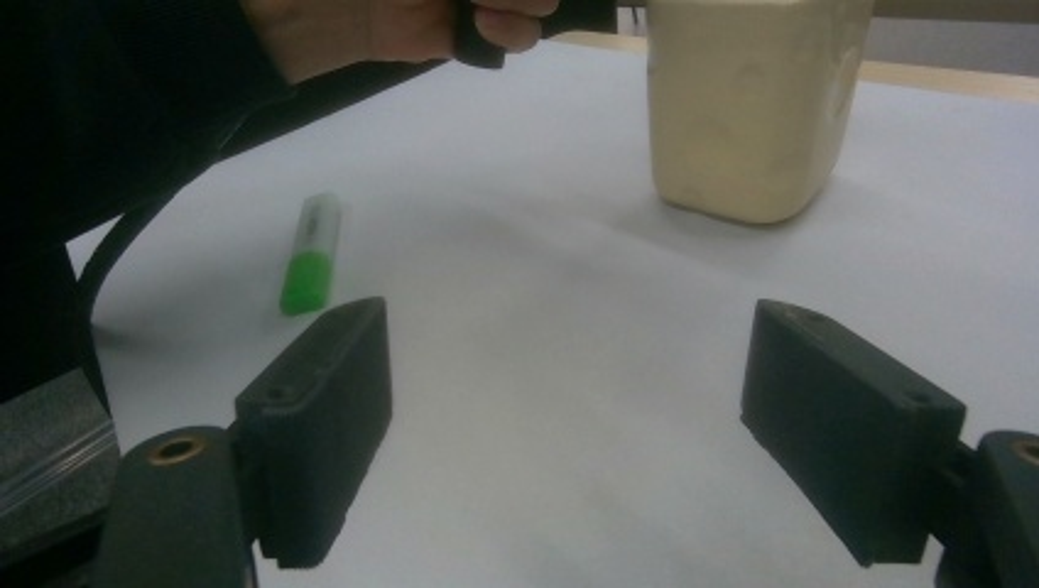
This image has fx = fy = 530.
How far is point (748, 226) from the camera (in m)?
0.283
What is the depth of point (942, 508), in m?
0.067
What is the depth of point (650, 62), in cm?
26.3
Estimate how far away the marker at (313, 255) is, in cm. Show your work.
Actual size ≈ 2.6 cm
Edge pixels: (292, 251), (333, 259)
Size in the image = √((333 − 292)² + (259 − 251)²) = 42 px
Depth = focal length × actual size ÷ size in the image = 530 × 2.6 ÷ 42 = 32.8 cm
